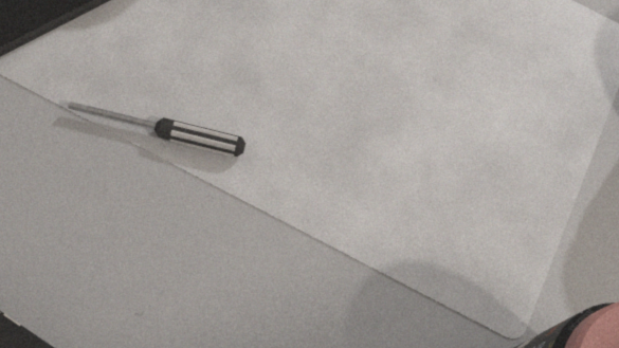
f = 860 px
**Question:** Please report the distance between the lens and the screwdriver seen at (177, 131).
A) 19.2in
B) 9.4in
**Answer:** A) 19.2in

**Question:** From where this photo was taken, how far away is pixel (75, 2)?
A) 20.3in
B) 38.2in
C) 10.8in
D) 71.9in
**Answer:** A) 20.3in

**Question:** Judge whether pixel (330, 86) lies more than 30in away from the camera.
A) Yes
B) No
**Answer:** B) No

